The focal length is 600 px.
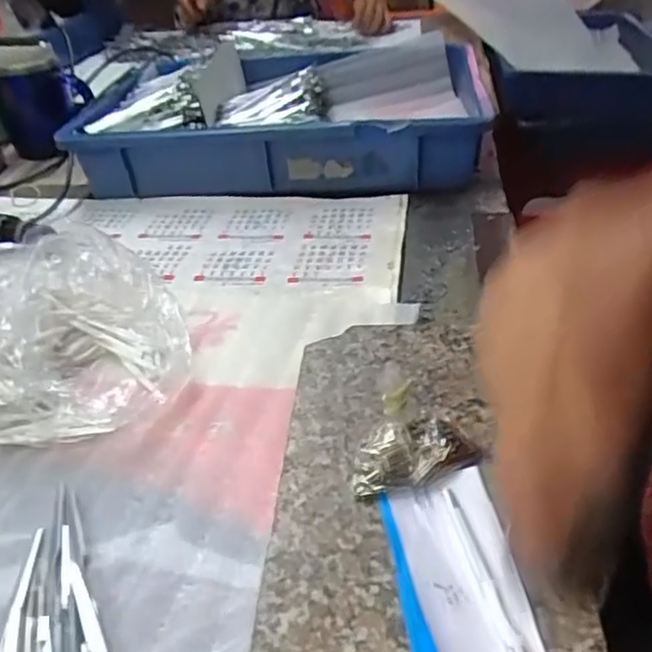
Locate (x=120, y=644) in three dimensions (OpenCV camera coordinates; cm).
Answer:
(-9.1, 14.2, 26.6)

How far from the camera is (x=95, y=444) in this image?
0.361m

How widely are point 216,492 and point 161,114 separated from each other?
1.455ft

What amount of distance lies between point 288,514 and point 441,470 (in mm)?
75

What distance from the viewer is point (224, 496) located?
0.324m

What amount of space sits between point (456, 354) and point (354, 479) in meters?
0.109

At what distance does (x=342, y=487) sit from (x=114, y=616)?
12.0 cm

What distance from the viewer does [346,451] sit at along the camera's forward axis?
0.305 m

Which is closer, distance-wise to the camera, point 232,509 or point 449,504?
point 449,504

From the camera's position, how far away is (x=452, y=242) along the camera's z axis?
1.701 ft

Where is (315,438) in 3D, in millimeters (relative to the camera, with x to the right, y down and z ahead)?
(-6, 59, 315)

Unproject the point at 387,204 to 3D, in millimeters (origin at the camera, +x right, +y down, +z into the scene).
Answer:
(60, -120, 589)

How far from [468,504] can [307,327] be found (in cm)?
19.6

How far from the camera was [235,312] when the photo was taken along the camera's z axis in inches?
18.06

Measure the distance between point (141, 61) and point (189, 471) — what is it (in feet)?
3.533

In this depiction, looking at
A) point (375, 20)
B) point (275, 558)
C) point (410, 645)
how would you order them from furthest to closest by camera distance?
point (375, 20) > point (275, 558) > point (410, 645)

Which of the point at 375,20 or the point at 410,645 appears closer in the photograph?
the point at 410,645

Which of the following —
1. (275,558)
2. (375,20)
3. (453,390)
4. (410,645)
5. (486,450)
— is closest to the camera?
(410,645)

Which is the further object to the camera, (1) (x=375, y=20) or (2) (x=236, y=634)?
(1) (x=375, y=20)

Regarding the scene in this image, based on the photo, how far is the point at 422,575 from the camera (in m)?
0.246

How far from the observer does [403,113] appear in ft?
2.636

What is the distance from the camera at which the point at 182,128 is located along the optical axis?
61.2cm

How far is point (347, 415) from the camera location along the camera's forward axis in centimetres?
32.5
